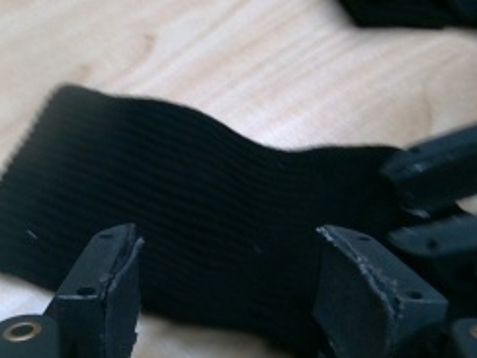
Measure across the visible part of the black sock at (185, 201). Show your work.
Real size: about 6.4 cm
Opposite edges: (157, 314), (207, 117)
Size in pixels = sqrt((207 - 157)^2 + (314 - 117)^2) = 203 px
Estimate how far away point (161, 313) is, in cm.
12.0
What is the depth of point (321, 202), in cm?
12.6
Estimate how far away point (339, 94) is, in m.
0.17
